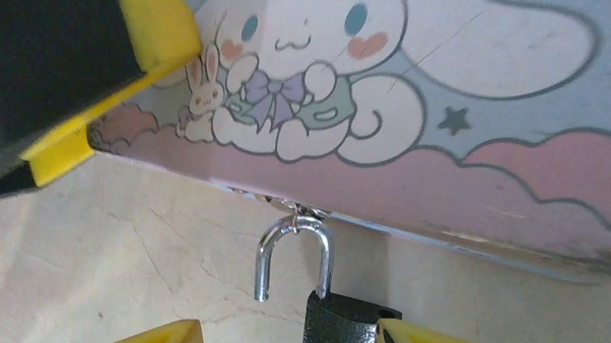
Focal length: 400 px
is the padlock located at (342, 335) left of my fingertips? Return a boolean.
false
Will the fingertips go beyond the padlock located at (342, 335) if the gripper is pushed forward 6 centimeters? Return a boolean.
true
